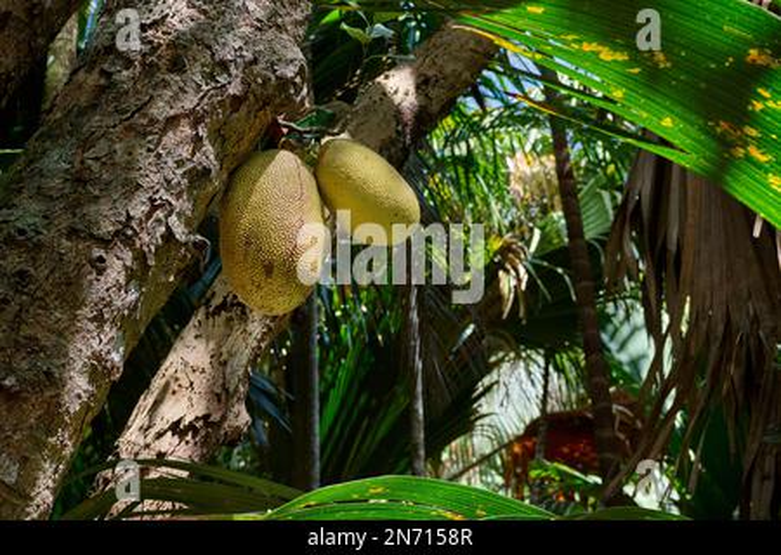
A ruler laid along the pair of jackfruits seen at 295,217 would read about 50 centimetres.
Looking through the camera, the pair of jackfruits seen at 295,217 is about 406 centimetres away.
